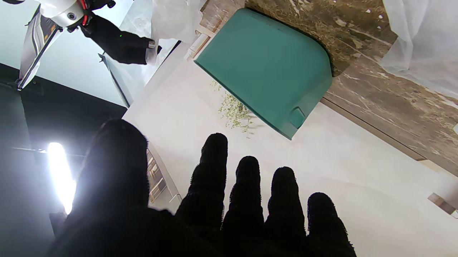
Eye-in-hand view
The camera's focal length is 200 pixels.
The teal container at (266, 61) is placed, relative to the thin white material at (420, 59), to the left in this shot.
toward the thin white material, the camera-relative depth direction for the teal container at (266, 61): closer
